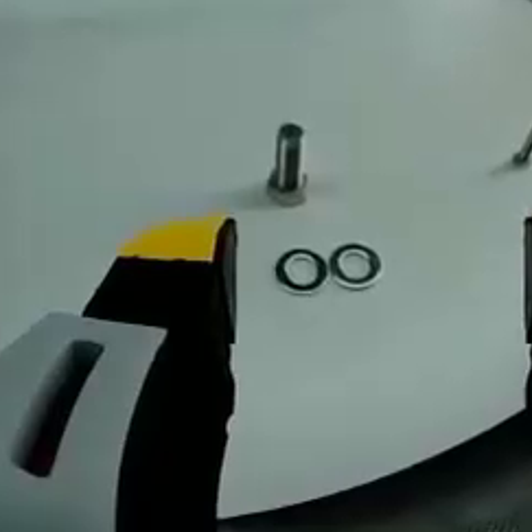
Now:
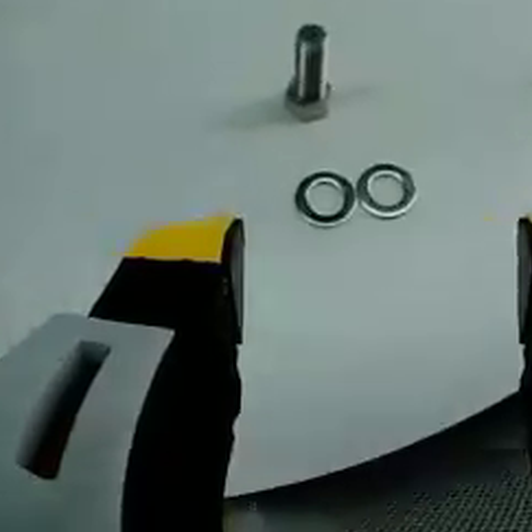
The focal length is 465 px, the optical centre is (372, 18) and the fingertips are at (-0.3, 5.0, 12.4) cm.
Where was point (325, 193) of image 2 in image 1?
[301, 266]
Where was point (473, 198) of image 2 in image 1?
[435, 271]
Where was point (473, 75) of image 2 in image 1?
[435, 168]
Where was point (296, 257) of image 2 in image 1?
[277, 319]
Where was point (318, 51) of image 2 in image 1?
[296, 147]
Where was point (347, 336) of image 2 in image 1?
[320, 385]
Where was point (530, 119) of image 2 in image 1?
[486, 206]
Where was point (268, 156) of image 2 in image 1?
[251, 233]
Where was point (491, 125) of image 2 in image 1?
[450, 212]
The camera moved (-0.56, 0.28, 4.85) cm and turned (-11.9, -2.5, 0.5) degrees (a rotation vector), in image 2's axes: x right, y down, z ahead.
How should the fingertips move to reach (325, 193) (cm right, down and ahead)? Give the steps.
Same point in image 1: (301, 266)
Lens distortion: too large to triangulate
Depth ≈ 26.1 cm
Right of the camera ≈ -2.8 cm
Down from the camera ≈ 10.4 cm
From the fingertips = (right, down, depth) − fingertips = (-2.8, 10.4, 26.1) − (-0.3, 5.0, 12.4) = (-2.5, 5.4, 13.7) cm
Between the fingers? no
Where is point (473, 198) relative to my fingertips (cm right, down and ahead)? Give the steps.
Same point in image 1: (435, 271)
Lens distortion: too large to triangulate
Depth ≈ 27.0 cm
Right of the camera ≈ 6.3 cm
Down from the camera ≈ 11.2 cm
From the fingertips = (right, down, depth) − fingertips = (6.3, 11.2, 27.0) − (-0.3, 5.0, 12.4) = (6.6, 6.2, 14.6) cm
Between the fingers? no
